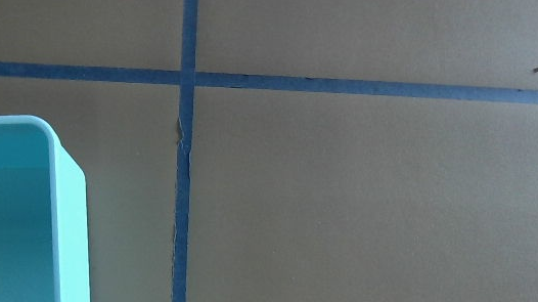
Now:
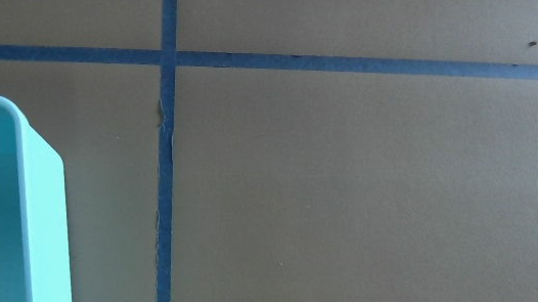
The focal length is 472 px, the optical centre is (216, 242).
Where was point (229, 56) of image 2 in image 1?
[246, 78]
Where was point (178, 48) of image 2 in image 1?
[197, 69]
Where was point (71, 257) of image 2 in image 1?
[90, 268]
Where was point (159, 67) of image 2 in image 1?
[178, 86]
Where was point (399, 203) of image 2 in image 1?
[407, 220]
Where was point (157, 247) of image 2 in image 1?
[173, 259]
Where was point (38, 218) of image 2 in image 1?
[65, 231]
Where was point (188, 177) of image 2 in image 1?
[205, 193]
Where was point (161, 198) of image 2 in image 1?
[178, 212]
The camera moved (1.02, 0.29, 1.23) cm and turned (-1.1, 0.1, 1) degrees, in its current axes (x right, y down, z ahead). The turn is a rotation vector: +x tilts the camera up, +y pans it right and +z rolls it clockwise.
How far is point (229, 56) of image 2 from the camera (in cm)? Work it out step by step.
Same point in image 1: (246, 78)
Lens distortion: small
Corrected for the turn = (246, 78) rotated by (1.1, -0.1, -1) degrees = (242, 67)
Parallax in x = 242 − 229 = 13 px
Pixels from centre = 242 − 216 = 26 px
Depth = (focal length × move right − pixels from centre × move ahead) ÷ parallax = (472 × 1.02 − 26 × 1.23) ÷ 13 = (481.44 − 31.98) ÷ 13 = 449.46 ÷ 13 = 34.6 cm
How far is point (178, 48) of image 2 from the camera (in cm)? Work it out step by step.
Same point in image 1: (197, 69)
Lens distortion: small
Corrected for the turn = (197, 69) rotated by (1.1, -0.1, -1) degrees = (193, 59)
Parallax in x = 193 − 178 = 15 px
Pixels from centre = 193 − 216 = -23 px
Depth = (focal length × move right − pixels from centre × move ahead) ÷ parallax = (472 × 1.02 − (-23) × 1.23) ÷ 15 = (481.44 − (-28.29)) ÷ 15 = 509.73 ÷ 15 = 34.0 cm
